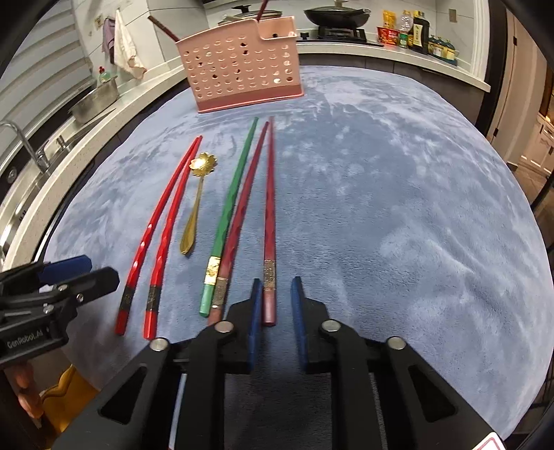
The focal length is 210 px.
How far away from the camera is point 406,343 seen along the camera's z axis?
6.2 cm

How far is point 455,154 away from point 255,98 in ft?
0.967

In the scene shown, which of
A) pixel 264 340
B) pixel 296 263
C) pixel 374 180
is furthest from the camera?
pixel 374 180

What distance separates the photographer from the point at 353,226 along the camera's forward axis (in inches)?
5.50

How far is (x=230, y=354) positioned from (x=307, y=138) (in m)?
0.205

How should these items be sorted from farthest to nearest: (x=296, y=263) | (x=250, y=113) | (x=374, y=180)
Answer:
(x=250, y=113) → (x=374, y=180) → (x=296, y=263)

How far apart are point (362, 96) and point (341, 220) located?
24.5 centimetres

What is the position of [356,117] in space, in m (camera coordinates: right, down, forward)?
(0.095, -0.141, 0.222)

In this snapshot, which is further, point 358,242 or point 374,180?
point 374,180

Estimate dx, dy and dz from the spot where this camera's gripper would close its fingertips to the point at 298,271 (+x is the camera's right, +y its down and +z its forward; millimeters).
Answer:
(11, -13, 0)

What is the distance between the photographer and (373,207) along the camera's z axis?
14.5 cm

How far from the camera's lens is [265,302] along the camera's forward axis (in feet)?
0.390

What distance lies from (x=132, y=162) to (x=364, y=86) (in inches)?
15.75

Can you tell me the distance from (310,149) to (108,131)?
49.3 cm

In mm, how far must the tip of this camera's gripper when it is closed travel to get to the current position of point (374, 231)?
74

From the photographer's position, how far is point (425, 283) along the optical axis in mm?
108

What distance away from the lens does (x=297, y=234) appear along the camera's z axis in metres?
0.145

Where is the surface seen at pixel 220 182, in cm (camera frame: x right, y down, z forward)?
(-5.4, -4.6, 19.0)

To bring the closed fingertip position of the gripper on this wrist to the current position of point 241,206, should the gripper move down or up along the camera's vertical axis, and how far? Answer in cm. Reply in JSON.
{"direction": "up", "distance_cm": 5.6}

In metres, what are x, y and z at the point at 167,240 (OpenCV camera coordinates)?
(-0.089, 0.006, 0.157)

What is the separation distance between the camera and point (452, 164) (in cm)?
15.8

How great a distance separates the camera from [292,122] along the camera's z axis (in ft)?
0.764

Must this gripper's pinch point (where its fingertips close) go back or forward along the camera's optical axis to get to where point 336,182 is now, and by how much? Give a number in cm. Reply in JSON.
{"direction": "forward", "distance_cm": 3.6}

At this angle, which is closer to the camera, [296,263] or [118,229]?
[296,263]

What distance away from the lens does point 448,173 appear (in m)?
0.153

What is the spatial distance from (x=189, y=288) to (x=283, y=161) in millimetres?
136
